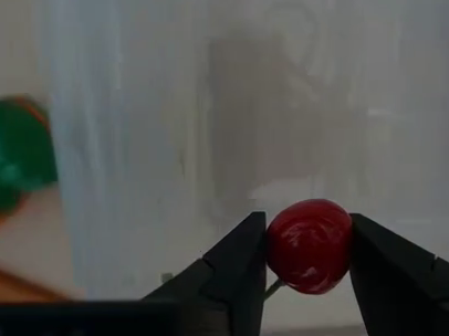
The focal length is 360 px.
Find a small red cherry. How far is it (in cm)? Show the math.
Position in the image: (310, 228)
Endpoints: (309, 200), (309, 293)
Apparent span = 293 − 200 = 93 px
True span ≈ 2.4 cm
Depth = focal length × true span / apparent span = 360 × 2.4 / 93 = 9.3 cm
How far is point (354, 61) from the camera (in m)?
0.142
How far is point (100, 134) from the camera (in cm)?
14.0
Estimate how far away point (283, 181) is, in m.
0.151
